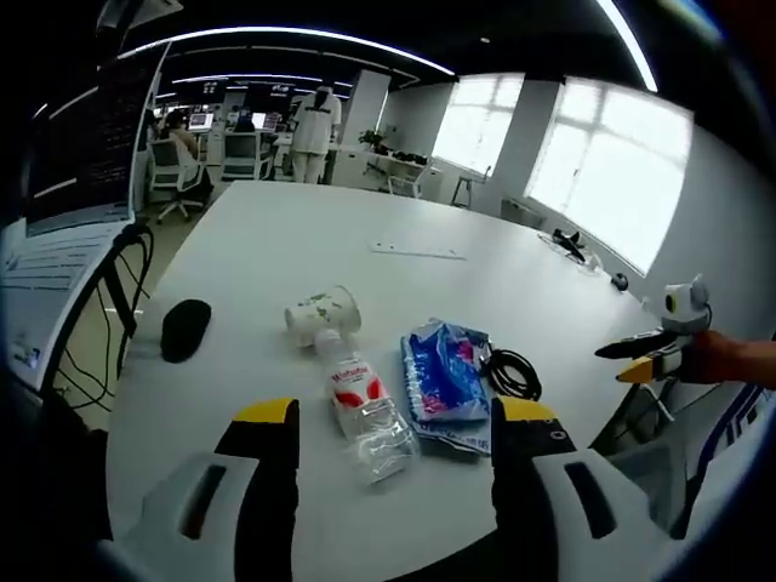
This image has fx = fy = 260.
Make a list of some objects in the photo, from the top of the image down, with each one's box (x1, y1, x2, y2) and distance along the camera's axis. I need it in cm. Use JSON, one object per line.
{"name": "computer monitor", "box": [261, 113, 283, 132], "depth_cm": 247.0}
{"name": "green potted plant", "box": [359, 130, 384, 150], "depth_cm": 337.5}
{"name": "office chair", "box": [222, 132, 272, 179], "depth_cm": 206.0}
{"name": "office chair", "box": [388, 160, 432, 199], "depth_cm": 308.3}
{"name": "white ruler", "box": [370, 240, 467, 261], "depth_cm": 64.1}
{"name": "white paper cup", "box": [285, 286, 361, 347], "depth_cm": 30.4}
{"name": "blue plastic snack bag", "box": [401, 320, 490, 424], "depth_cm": 29.5}
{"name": "clear plastic bottle", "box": [315, 330, 417, 483], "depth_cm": 21.5}
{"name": "coiled black cable", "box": [481, 349, 542, 401], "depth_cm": 33.9}

